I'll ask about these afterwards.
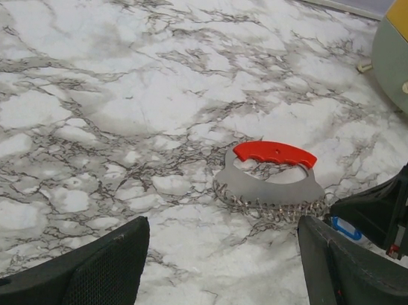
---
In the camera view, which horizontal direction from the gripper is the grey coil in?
right
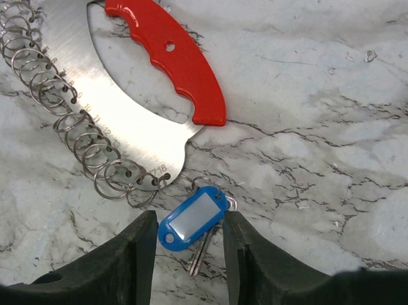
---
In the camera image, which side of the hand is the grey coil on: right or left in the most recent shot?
left
